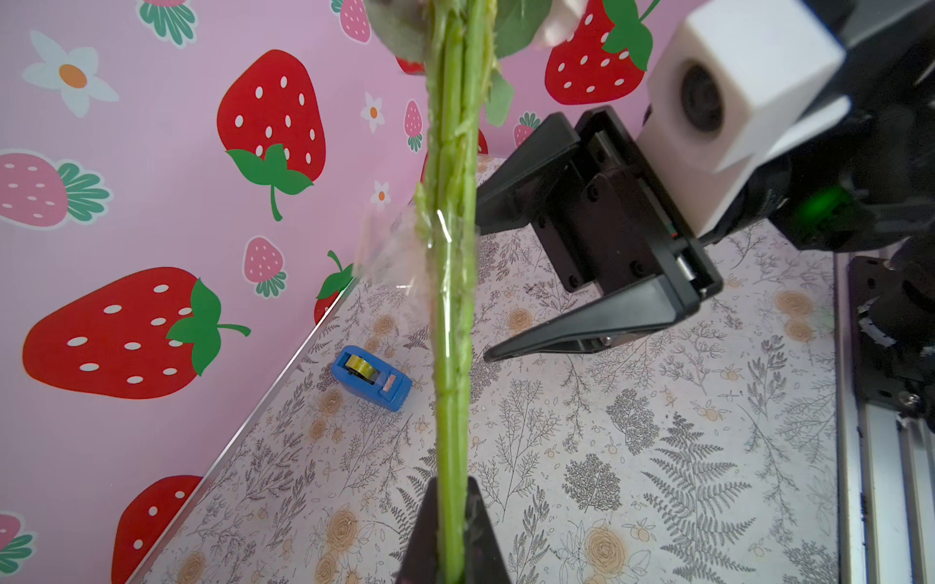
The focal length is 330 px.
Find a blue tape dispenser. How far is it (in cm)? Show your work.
Location: (368, 378)
Edge pixels: (360, 397), (381, 360)
Apparent size = √((381 − 360)² + (397 − 360)²) = 43 px
Real size ≈ 5.9 cm
Depth = focal length × real size ÷ apparent size = 330 × 5.9 ÷ 43 = 45.3 cm
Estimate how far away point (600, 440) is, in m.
0.40
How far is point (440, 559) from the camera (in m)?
0.06
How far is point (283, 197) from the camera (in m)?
0.50
